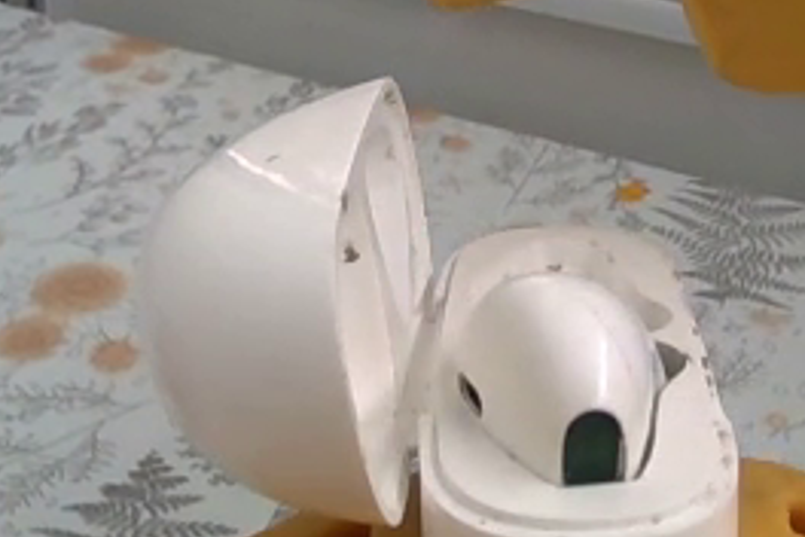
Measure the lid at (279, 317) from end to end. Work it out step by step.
Physical size ≈ 2.6 cm
Edge pixels: (262, 493), (301, 108)
Apparent size = √((301 - 262)² + (493 - 108)²) = 387 px
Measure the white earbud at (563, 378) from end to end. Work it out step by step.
Physical size ≈ 1.3 cm
Edge pixels: (455, 361), (657, 394)
Apparent size = √((657 - 455)² + (394 - 361)²) = 205 px
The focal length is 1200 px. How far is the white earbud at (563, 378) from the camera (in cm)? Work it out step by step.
Depth = focal length × physical size / apparent size = 1200 × 1.3 / 205 = 7.6 cm
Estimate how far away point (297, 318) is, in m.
0.07
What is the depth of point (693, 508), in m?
0.07
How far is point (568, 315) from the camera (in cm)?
7.3
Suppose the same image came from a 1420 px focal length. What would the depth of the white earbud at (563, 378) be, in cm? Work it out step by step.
Depth = focal length × physical size / apparent size = 1420 × 1.3 / 205 = 9.0 cm
